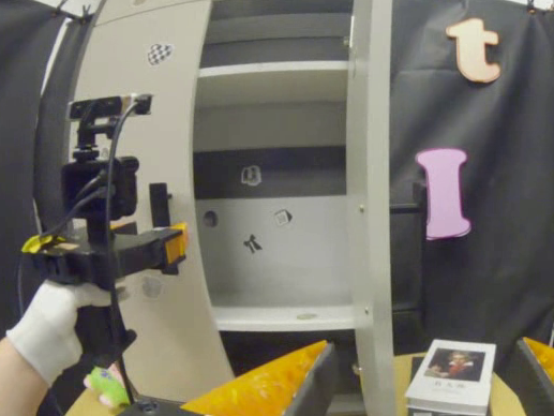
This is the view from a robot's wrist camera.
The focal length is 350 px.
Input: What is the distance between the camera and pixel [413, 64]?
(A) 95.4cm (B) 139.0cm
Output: (A)
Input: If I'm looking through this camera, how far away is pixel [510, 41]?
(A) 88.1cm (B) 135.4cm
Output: (A)
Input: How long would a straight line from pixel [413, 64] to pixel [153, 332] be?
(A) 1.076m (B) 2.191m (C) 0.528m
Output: (A)
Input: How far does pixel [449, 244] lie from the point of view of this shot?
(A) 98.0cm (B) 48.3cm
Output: (A)
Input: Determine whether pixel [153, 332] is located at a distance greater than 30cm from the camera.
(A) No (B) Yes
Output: (B)
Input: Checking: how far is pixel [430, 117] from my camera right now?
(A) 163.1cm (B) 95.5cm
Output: (B)
